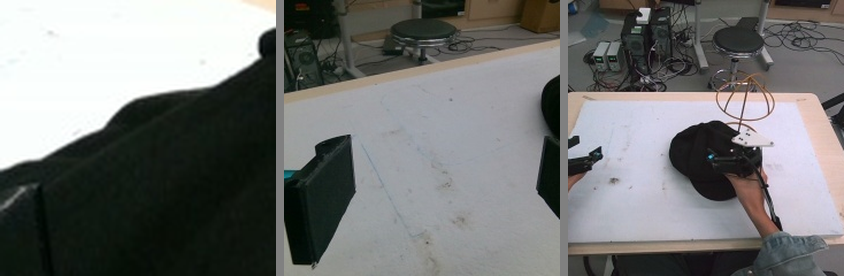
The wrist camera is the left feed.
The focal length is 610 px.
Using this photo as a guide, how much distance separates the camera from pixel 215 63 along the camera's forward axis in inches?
15.28

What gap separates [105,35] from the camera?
429 mm

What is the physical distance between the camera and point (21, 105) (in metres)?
0.361

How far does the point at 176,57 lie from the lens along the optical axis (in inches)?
15.60

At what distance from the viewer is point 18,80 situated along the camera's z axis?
38.5 cm

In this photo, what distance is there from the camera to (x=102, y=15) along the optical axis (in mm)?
455

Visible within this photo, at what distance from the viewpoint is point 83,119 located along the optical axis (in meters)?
0.344

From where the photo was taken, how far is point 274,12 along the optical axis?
1.468ft
